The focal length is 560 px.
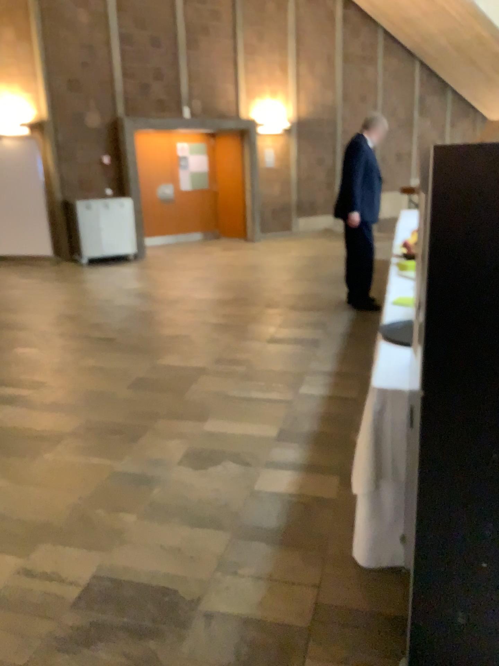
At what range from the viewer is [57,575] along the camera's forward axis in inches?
85.2

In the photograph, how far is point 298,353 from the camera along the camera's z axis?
448 cm

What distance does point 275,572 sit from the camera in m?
2.13

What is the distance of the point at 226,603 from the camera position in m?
1.99

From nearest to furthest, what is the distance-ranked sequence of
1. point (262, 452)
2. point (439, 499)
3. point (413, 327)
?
point (439, 499)
point (413, 327)
point (262, 452)

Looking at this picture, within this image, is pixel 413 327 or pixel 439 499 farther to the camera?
pixel 413 327

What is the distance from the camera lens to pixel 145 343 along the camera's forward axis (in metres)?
4.86

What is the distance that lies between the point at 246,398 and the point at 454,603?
2376 mm

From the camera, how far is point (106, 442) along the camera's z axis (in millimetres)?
3186

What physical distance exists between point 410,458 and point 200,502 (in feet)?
4.37

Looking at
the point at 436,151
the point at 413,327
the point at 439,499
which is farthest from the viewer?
the point at 413,327

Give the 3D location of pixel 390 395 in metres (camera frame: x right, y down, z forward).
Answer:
(0.49, 0.23, 1.98)

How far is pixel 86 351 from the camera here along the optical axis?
15.4ft

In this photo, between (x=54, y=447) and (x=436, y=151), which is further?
(x=54, y=447)

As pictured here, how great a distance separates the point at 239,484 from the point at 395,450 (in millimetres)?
947

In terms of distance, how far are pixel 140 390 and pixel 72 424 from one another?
1.94ft

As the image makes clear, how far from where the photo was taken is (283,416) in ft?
11.2

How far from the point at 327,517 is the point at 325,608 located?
0.52 m

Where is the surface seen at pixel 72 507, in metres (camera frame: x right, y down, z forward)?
(-0.82, 0.81, 2.59)

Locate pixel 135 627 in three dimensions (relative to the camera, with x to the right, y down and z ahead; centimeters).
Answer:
(-39, 100, 190)

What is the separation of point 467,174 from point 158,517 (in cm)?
198

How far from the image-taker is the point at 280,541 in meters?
2.31
